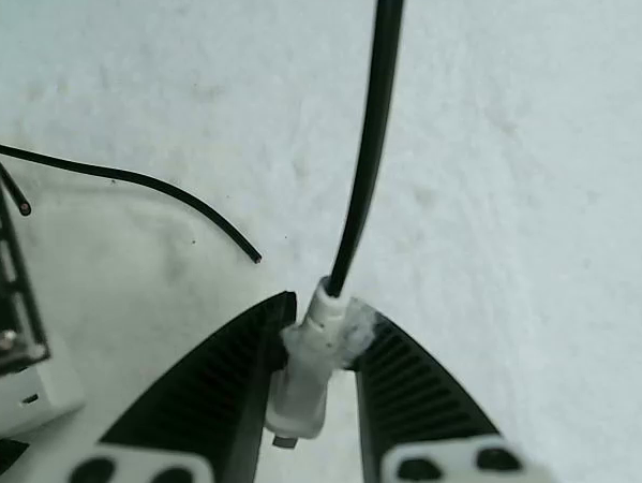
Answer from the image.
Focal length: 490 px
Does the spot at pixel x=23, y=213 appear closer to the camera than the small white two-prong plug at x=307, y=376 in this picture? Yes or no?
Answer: no
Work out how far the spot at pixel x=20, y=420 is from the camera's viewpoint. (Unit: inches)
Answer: 7.6 inches
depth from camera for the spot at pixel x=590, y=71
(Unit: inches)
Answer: 8.9 inches
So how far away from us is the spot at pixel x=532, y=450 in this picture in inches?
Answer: 7.4 inches
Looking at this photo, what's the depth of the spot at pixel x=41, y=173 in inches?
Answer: 9.0 inches
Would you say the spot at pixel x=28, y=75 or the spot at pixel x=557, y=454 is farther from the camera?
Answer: the spot at pixel x=28, y=75
